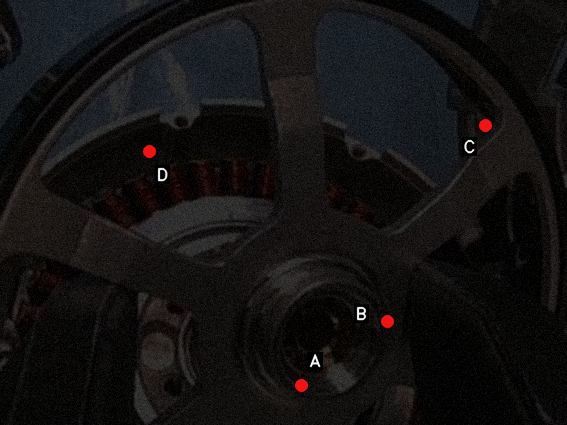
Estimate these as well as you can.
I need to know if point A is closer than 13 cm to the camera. Yes.
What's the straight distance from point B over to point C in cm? Approximately 2.8 cm.
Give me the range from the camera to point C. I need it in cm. Point C sits about 10.5 cm away.
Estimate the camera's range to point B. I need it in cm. Depth: 9.9 cm.
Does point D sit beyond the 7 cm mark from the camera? Yes.
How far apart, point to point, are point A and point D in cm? It comes to 5.3 cm.
